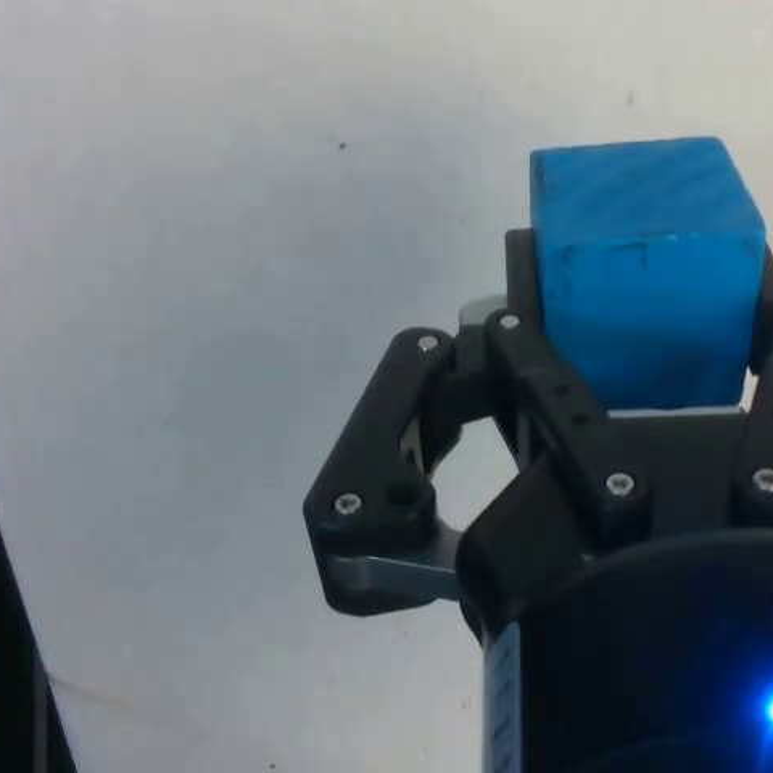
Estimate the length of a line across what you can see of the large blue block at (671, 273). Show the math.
Physical size ≈ 4.2 cm
Edge pixels: (541, 284), (763, 267)
Apparent size = √((763 - 541)² + (284 - 267)²) = 223 px
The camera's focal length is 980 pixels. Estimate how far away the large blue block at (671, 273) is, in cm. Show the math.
Distance = focal length · physical size / apparent size = 980 · 4.2 / 223 = 18.5 cm
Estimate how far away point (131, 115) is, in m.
0.40
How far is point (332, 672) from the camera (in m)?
0.59
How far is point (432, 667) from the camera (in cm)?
58.3
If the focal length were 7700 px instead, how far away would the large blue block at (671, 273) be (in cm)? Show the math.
Distance = focal length · physical size / apparent size = 7700 · 4.2 / 223 = 145.0 cm
